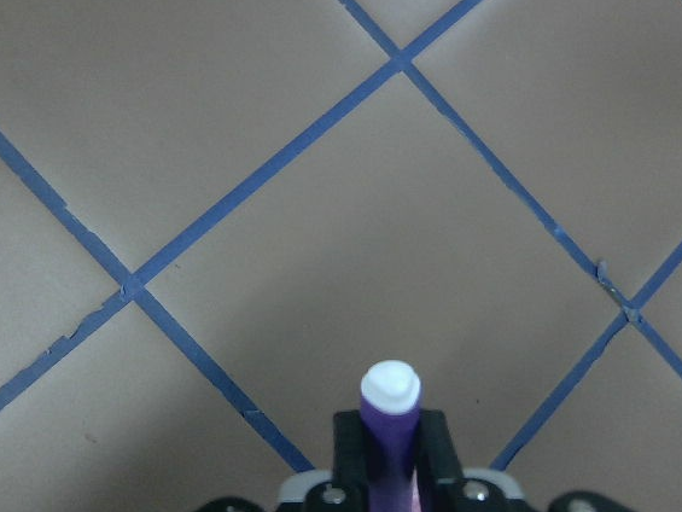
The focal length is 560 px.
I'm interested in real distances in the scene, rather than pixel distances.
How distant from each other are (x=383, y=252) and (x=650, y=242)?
20.7 centimetres

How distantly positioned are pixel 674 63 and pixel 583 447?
1.016ft

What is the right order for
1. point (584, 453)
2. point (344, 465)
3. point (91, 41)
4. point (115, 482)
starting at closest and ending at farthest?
point (344, 465) → point (115, 482) → point (91, 41) → point (584, 453)

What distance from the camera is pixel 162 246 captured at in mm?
345

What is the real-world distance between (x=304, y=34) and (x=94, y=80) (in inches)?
5.53

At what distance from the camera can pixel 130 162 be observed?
348mm

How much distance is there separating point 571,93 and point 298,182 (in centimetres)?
22.2

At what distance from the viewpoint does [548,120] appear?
0.413 m

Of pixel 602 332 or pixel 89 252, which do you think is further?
pixel 602 332

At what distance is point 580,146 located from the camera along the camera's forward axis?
0.415 meters

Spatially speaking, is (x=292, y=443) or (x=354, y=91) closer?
(x=292, y=443)

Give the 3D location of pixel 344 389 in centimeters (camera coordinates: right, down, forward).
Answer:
(0.2, 8.4, 35.4)

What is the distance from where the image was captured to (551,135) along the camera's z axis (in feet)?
1.351

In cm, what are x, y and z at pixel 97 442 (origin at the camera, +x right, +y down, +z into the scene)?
(-13.9, 10.6, 32.2)

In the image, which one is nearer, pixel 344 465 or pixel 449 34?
pixel 344 465

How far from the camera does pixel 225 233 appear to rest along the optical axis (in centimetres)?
35.3

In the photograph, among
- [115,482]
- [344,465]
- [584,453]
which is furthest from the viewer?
[584,453]

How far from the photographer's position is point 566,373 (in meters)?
0.387

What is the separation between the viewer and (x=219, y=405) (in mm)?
338

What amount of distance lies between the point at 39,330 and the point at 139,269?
0.210ft

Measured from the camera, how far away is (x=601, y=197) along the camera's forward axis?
413mm

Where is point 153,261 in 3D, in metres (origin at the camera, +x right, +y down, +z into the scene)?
(-0.114, 0.003, 0.342)

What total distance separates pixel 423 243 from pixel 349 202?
0.057m
